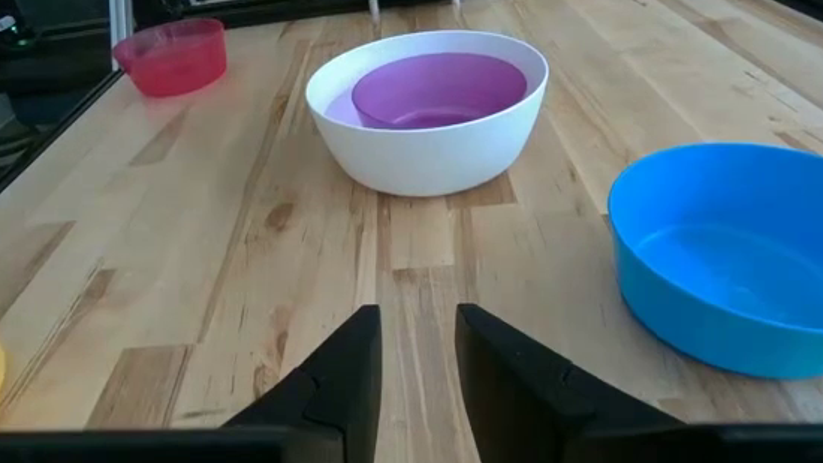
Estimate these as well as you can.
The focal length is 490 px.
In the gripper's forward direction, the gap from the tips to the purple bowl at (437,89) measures 32 centimeters.
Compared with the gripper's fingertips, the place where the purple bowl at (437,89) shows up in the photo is higher.
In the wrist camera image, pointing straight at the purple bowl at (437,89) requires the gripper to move up.
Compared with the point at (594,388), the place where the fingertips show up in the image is higher.
